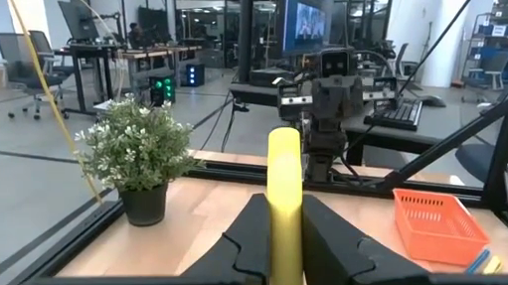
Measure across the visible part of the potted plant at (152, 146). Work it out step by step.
Actual size ~ 14.2 cm
Edge pixels: (109, 186), (178, 123)
Size in pixels = sqrt((178 - 109)**2 + (186 - 123)**2) = 93 px
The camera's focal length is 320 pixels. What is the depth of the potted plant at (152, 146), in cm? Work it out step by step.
Depth = focal length * actual size / size in pixels = 320 * 14.2 / 93 = 48.9 cm
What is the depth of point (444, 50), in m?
4.708
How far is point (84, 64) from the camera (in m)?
4.155
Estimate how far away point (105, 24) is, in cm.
386.4
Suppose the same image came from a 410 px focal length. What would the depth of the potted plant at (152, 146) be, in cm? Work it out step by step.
Depth = focal length * actual size / size in pixels = 410 * 14.2 / 93 = 62.6 cm
